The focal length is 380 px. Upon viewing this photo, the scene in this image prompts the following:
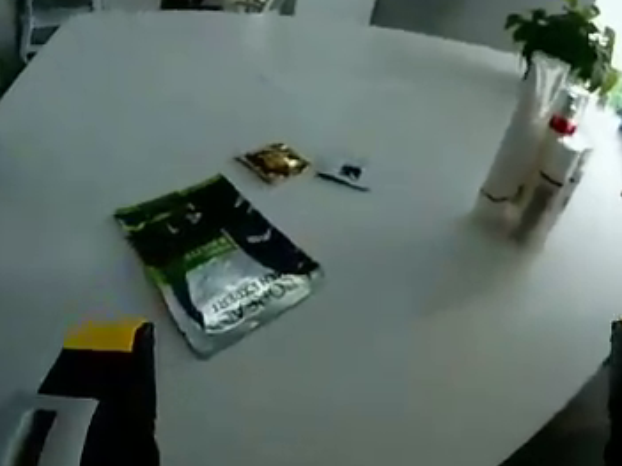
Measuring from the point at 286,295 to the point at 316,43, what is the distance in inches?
29.94

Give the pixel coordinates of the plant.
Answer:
[567,36]

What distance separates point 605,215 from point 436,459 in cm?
45.9

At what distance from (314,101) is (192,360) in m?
0.441

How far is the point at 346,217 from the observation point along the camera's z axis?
0.357 m

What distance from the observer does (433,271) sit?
12.47 inches

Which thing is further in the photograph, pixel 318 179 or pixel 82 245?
pixel 318 179

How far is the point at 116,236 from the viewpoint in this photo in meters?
0.286

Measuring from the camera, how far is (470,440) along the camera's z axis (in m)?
0.201

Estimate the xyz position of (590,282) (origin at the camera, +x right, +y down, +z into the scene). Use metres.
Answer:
(0.291, 0.069, 0.320)

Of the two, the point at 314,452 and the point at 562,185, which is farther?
the point at 562,185

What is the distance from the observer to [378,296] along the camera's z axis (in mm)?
289

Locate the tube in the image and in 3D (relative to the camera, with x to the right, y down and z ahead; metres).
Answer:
(513, 151), at (0.195, -0.075, 0.321)

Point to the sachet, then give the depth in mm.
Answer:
[275, 158], 413 mm

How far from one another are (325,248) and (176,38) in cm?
66.0

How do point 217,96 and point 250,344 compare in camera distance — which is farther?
point 217,96

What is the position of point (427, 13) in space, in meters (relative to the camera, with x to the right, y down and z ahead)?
(1.036, -2.017, 2.917)

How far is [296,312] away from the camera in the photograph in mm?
268

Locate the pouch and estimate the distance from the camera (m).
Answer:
(215, 261), 0.286 m

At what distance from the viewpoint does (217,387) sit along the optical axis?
21.5cm

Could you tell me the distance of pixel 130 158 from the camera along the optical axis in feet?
1.205
